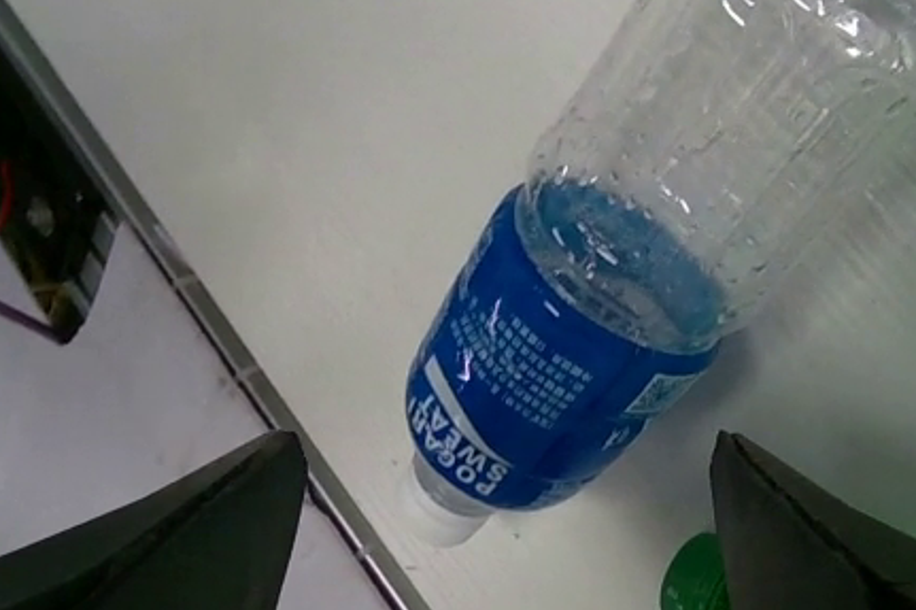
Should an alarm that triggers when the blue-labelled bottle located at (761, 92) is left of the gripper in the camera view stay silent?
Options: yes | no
yes
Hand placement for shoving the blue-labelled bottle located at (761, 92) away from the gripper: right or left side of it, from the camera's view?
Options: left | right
left
